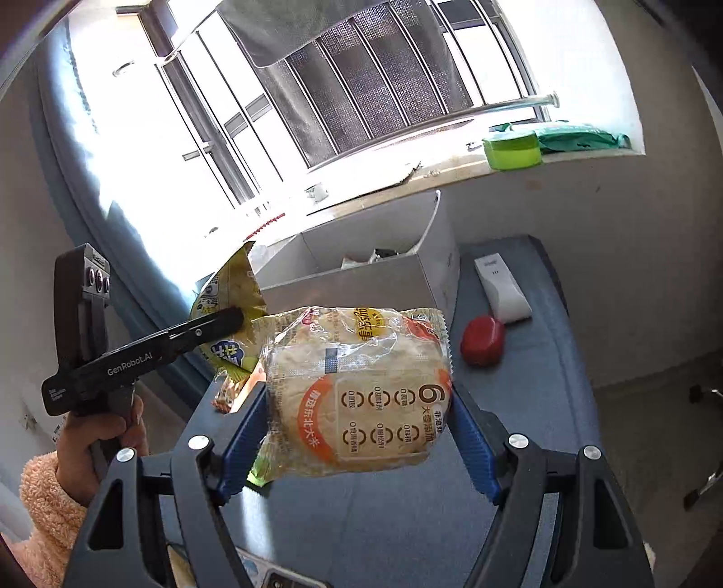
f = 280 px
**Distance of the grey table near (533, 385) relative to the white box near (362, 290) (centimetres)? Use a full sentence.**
As the crow flies, the white box near (362, 290) to the grey table near (533, 385) is 20.2 centimetres.

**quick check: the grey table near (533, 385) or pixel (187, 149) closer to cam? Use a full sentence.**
Between pixel (187, 149) and the grey table near (533, 385), the nearer to the camera turns out to be the grey table near (533, 385).

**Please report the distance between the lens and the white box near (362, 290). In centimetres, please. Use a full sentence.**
The image puts the white box near (362, 290) at a depth of 29.7 centimetres.

